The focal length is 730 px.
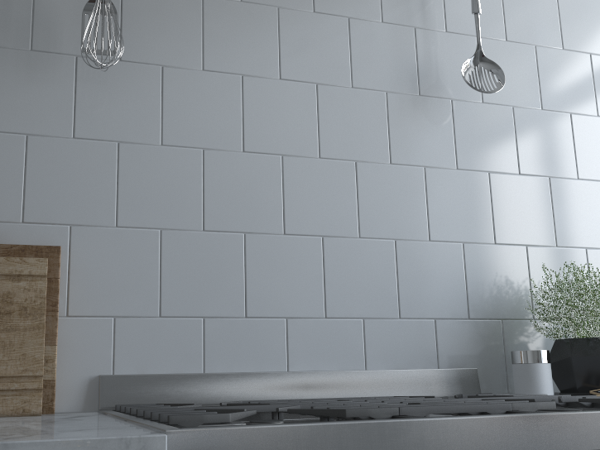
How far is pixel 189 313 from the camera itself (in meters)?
1.37

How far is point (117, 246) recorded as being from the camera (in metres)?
1.35

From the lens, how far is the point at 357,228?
154 centimetres

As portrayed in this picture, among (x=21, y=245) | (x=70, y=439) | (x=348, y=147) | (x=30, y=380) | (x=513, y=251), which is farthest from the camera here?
(x=513, y=251)

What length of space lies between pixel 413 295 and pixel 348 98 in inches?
17.6

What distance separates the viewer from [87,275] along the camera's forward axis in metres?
1.32

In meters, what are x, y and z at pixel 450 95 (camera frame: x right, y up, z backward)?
(0.34, 0.30, -1.70)

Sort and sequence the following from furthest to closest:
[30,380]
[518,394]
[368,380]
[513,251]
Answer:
[513,251] → [368,380] → [518,394] → [30,380]

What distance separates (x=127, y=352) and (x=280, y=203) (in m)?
0.42

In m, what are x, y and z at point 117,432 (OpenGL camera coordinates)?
(-0.19, -0.22, -0.76)

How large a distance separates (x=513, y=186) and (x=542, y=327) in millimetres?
335

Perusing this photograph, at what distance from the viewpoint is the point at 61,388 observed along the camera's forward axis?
4.15 ft

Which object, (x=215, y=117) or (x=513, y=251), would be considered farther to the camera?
(x=513, y=251)

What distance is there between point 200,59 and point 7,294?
609mm

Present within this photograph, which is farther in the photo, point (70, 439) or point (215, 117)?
point (215, 117)

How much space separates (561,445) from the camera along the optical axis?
0.89m

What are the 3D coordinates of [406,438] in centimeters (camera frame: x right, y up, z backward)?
(12, -24, -82)

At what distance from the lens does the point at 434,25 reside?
1.72 m

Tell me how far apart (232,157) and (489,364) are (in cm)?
70

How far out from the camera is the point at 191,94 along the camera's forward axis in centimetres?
146

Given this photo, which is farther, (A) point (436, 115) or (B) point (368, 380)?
(A) point (436, 115)

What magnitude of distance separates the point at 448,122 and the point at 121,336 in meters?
0.87

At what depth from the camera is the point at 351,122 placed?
1587 millimetres
